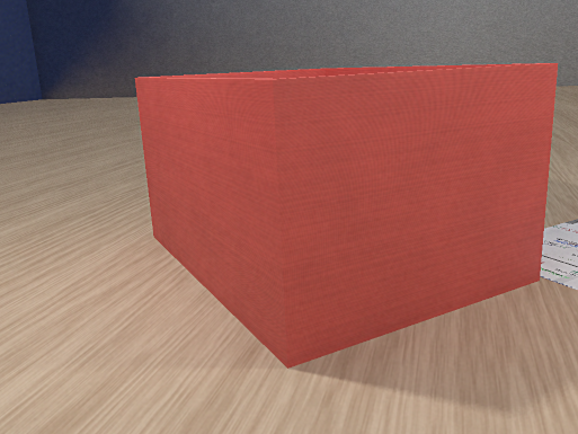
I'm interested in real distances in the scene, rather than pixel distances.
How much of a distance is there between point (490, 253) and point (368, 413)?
0.222m

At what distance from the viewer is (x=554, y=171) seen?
1.042 m

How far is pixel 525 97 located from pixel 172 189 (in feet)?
1.276

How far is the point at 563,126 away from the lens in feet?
5.438

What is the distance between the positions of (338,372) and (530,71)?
0.316 m

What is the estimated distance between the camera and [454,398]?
37.0cm

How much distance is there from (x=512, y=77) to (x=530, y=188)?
11.3cm

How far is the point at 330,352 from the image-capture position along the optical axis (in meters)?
0.434

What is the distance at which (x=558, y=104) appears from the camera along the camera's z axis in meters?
2.374

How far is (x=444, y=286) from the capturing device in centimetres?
48.3

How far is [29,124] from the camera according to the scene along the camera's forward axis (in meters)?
2.520

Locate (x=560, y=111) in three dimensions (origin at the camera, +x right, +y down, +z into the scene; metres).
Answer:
(1.091, -0.425, 2.100)

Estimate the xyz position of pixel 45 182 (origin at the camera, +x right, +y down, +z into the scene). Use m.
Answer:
(-0.535, -0.077, 1.173)

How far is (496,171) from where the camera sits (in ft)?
1.581

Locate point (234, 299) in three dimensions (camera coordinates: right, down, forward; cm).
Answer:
(-5.0, 7.7, 49.8)

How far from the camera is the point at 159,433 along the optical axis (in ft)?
1.152
